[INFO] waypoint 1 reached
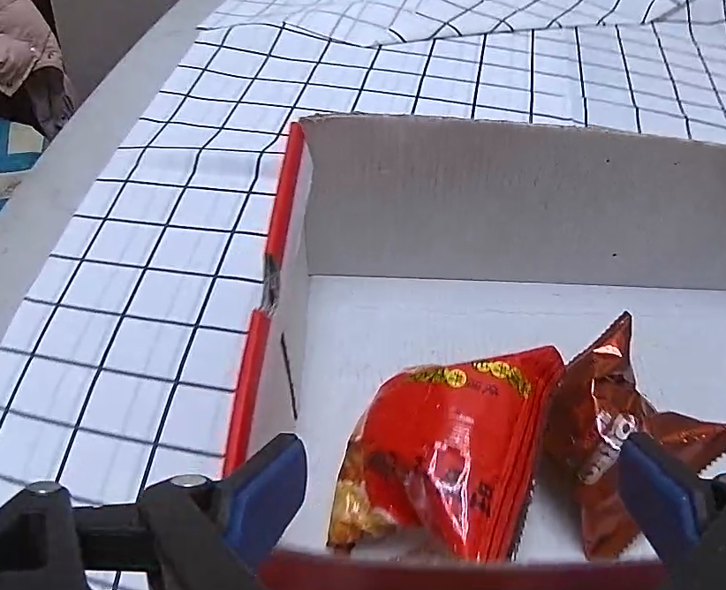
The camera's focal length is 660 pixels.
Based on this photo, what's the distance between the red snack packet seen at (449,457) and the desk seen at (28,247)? 322 millimeters.
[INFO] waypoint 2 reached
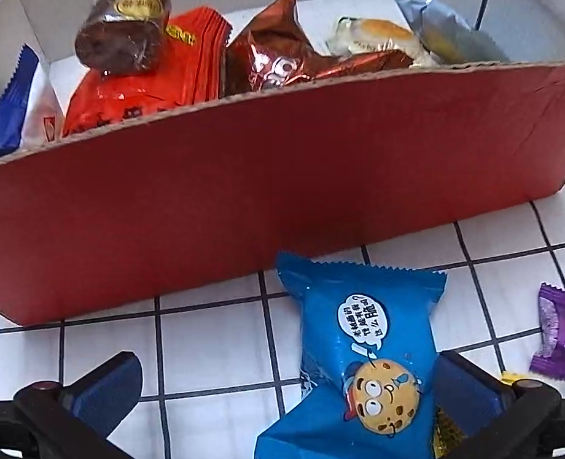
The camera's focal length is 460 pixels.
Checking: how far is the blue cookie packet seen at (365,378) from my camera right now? 142 millimeters.
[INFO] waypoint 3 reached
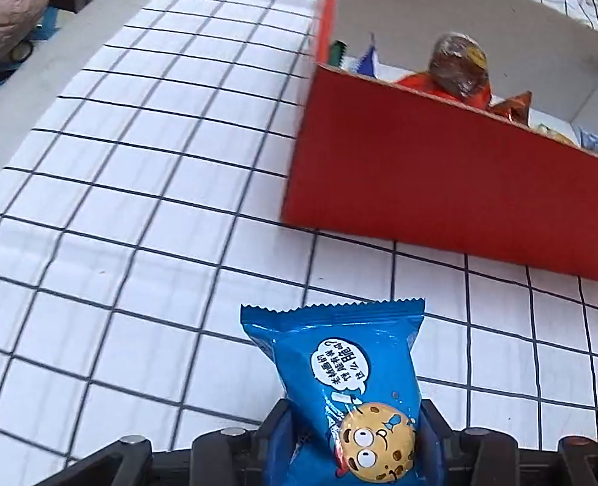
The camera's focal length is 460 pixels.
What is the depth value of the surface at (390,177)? 223 millimeters.
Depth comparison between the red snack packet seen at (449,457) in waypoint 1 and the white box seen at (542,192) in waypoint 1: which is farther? The white box.
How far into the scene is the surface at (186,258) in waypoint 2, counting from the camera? 169 millimeters.
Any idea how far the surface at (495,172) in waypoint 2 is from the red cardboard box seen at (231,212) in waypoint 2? 107 millimeters.
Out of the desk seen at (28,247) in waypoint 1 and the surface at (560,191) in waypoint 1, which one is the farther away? The desk seen at (28,247) in waypoint 1.
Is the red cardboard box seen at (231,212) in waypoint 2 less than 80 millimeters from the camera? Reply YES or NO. NO.
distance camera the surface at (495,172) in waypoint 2 171 millimeters.
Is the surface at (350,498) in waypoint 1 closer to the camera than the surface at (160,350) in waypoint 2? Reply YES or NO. NO.
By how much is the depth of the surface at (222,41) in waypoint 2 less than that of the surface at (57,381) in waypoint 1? 135 millimeters.
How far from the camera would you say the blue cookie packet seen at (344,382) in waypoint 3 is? 135 millimeters.
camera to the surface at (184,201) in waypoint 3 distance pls 263 millimeters.
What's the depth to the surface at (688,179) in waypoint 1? 324 millimeters.
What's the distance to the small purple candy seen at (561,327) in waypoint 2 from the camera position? 170 millimeters.
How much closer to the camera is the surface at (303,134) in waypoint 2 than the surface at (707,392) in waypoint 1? 213 millimeters.
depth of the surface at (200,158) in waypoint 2 120 millimeters.
